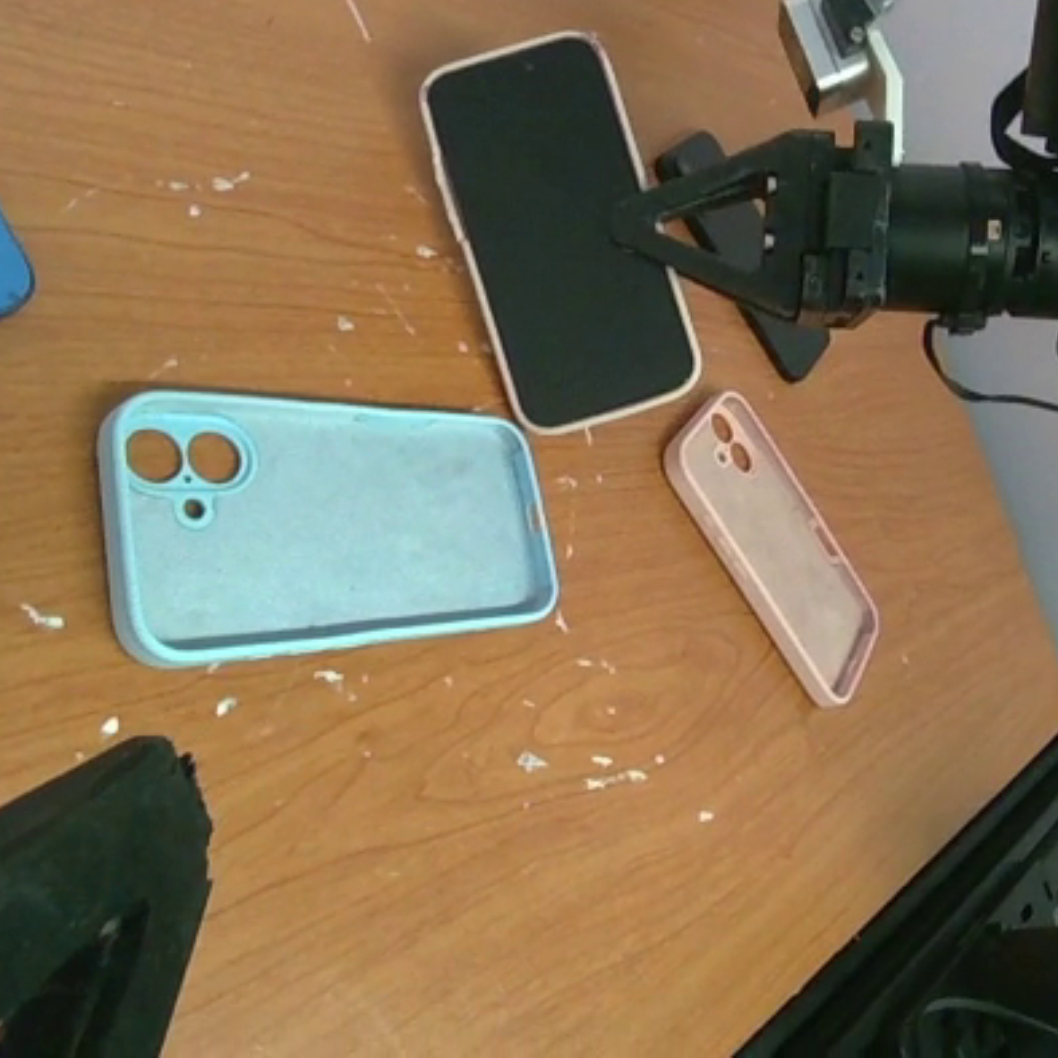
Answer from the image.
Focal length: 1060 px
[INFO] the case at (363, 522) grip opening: 0.078 m
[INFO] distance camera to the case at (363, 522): 0.335 m
